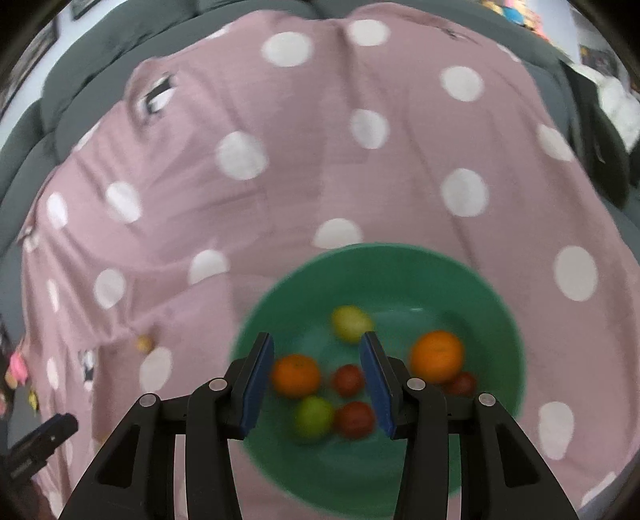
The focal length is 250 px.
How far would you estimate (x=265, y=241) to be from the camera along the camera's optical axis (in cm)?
36.1

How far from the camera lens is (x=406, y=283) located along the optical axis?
21.7cm

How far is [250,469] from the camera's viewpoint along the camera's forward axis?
0.155 metres

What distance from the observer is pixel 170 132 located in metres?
0.250

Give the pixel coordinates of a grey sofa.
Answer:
(100, 76)

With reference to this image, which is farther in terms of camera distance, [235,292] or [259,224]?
[259,224]

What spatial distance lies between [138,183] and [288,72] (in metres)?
0.260

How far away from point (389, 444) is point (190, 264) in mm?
365

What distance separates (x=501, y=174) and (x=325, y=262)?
27.0 cm

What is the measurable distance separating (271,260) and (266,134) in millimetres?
178

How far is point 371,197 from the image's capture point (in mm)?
347

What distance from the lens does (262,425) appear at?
154mm

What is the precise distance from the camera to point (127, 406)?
0.228m

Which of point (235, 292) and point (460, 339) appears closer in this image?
point (460, 339)

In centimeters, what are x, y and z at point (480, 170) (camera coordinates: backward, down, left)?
(-26.1, -14.0, -22.0)

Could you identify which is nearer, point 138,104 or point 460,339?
point 460,339

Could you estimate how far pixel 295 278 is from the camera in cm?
20.8

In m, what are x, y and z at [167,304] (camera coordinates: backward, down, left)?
(-0.304, 0.044, 0.216)
